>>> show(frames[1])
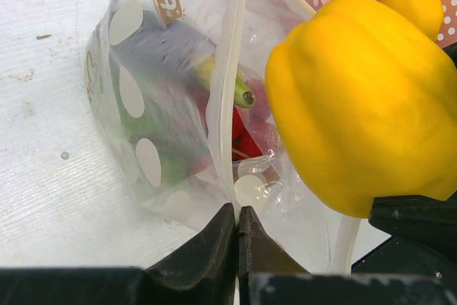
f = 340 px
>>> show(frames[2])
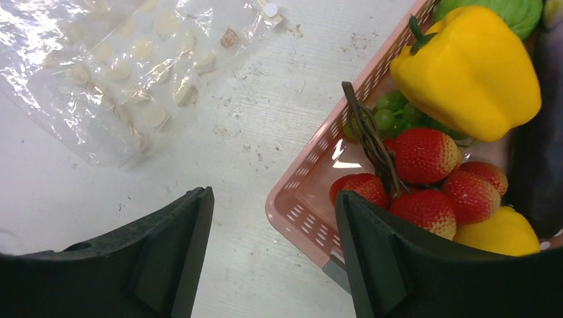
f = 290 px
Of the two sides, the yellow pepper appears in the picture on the right.
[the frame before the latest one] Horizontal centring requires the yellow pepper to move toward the left.
